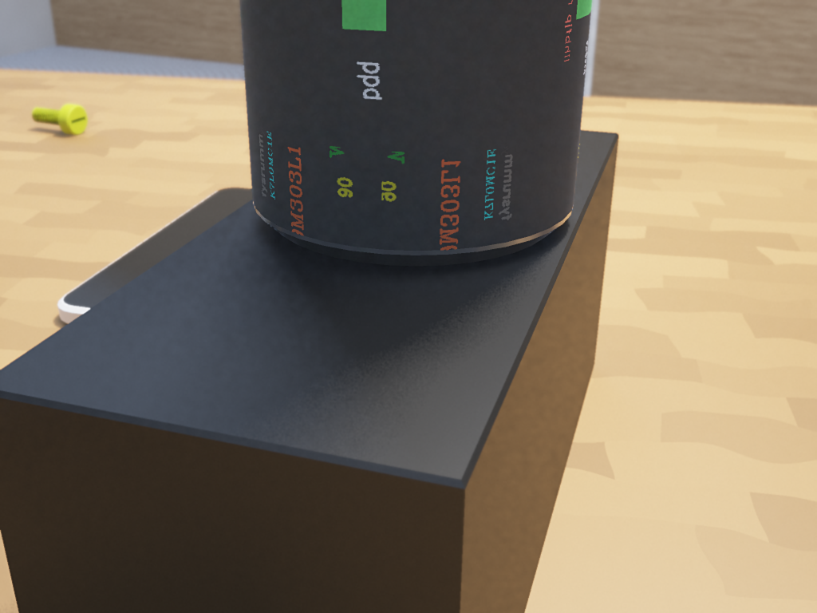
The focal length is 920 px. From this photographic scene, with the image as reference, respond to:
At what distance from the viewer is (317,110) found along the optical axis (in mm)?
175

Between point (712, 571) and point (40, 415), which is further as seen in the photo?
point (712, 571)

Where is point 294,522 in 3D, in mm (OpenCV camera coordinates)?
(-17, 31, 133)

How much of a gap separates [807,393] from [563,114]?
0.171 meters

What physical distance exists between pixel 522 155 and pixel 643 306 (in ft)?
0.660

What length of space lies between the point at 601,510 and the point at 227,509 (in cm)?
14.0

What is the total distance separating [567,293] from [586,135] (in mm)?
92

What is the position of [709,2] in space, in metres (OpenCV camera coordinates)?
(1.017, -1.025, 3.115)

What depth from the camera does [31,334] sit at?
0.340 m

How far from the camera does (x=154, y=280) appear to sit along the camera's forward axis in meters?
0.180

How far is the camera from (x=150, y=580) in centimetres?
14.8

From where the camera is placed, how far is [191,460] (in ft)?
0.440

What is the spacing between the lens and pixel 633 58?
3.290m

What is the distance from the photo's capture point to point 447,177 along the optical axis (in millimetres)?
176

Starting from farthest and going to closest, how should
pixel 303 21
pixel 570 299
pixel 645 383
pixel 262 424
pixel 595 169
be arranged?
pixel 645 383 > pixel 595 169 > pixel 570 299 > pixel 303 21 > pixel 262 424

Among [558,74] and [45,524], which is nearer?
[45,524]

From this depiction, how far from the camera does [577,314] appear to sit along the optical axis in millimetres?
236
